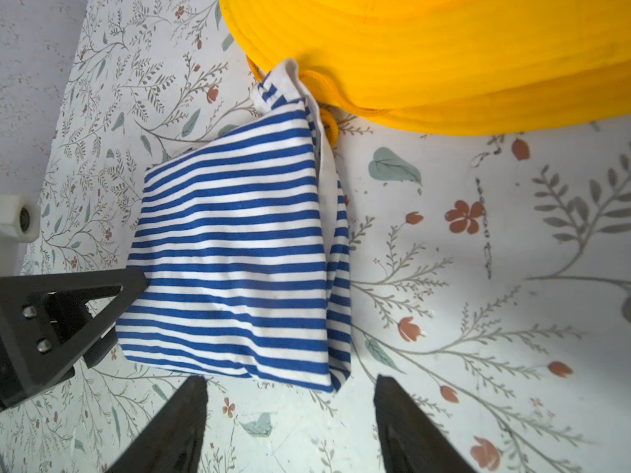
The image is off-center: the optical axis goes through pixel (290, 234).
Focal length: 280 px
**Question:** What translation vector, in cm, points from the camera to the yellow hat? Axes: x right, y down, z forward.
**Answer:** 7.6, -8.1, 14.1

